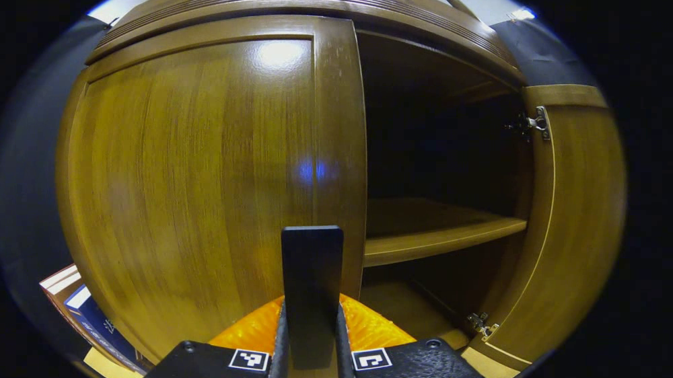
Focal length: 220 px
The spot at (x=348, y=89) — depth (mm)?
132

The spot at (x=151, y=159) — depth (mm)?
110

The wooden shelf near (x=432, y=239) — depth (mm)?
175

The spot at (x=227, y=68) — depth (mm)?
112

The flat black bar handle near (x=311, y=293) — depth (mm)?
103

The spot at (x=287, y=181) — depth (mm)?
136

